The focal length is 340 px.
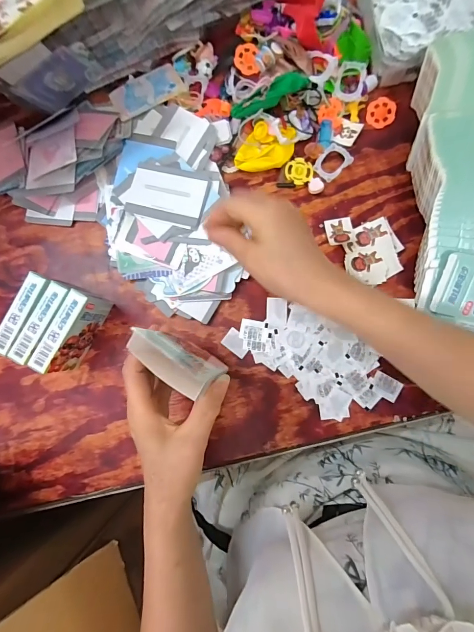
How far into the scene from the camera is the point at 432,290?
358 mm

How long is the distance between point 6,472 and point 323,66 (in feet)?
1.964

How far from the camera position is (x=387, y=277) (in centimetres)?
38.3

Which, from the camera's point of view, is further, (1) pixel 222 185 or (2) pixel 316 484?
(1) pixel 222 185

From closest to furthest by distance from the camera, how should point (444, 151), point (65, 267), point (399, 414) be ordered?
point (444, 151) → point (399, 414) → point (65, 267)

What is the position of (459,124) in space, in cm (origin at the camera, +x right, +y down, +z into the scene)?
(21.5, -18.6, 32.8)

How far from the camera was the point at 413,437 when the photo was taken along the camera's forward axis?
0.410m

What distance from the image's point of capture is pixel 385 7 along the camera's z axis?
0.379 m

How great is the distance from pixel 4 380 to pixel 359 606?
43.2cm

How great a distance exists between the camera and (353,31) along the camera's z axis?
0.370 meters

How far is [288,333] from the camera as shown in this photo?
39.1 centimetres

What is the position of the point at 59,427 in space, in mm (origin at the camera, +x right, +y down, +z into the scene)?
(-212, 134, 405)

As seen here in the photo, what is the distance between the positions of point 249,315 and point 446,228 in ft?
0.740

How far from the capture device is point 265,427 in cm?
38.6

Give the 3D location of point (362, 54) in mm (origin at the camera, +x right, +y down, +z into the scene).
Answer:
(138, -288, 373)

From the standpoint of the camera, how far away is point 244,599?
0.806 feet

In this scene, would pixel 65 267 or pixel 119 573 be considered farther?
pixel 65 267

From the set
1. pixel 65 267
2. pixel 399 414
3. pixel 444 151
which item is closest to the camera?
pixel 444 151

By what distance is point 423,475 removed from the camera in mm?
336

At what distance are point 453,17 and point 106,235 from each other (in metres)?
0.464

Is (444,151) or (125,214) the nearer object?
(444,151)

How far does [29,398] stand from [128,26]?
44.0cm

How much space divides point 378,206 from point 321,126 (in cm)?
11.6
